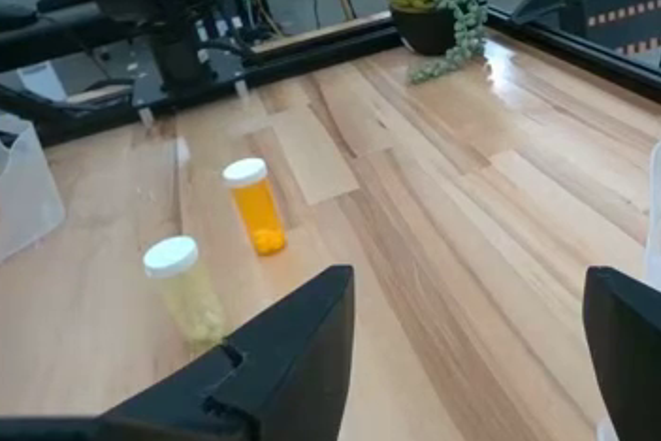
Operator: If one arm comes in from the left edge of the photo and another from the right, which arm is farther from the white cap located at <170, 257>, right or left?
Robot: right
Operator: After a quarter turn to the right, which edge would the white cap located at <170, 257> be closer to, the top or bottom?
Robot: top
